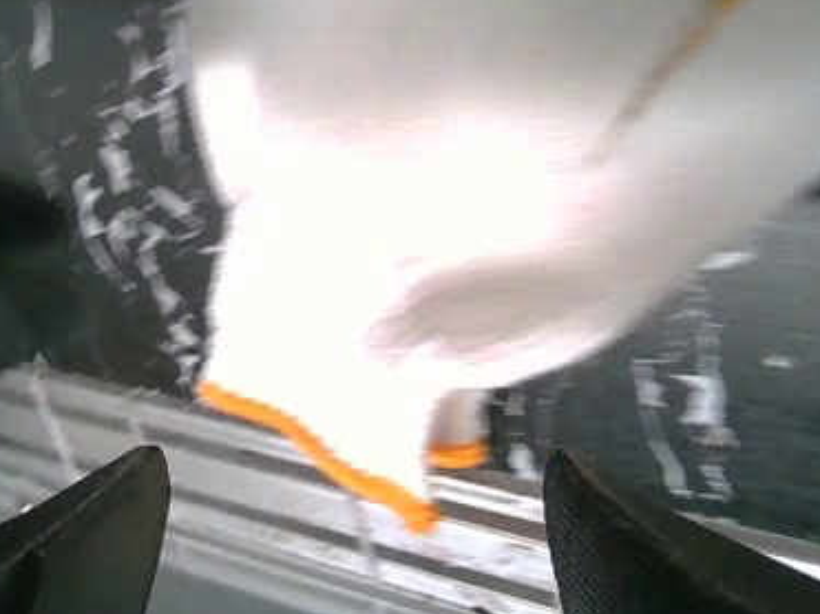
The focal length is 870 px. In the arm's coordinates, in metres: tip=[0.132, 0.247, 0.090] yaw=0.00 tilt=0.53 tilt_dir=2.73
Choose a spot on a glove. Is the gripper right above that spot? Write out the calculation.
Glove: at (460, 217)
Going straight down, the gripper lands at: (473, 318)
Error right in the picture ~ -0.009 m
Error up in the picture ~ 0.016 m
Picture right, in the arm's axes = (cos(yaw), sin(yaw)) = (cos(0.00), sin(0.00)) = (1.000, 0.000)
Picture up, in the arm's axes = (-sin(yaw), cos(yaw)) = (0.000, 1.000)
Move = error right * picture right + error up * picture up = -0.009 * (1.000, 0.000) + 0.016 * (0.000, 1.000) = (-0.009, 0.016) m
New position = tip + move = (0.132, 0.247) + (-0.009, 0.016) = (0.123, 0.263) m
Distance to move = sqrt((-0.009)**2 + 0.016**2) = 0.018 m
Lined up (within 0.02 m)? 0.018 < 0.02, so yes
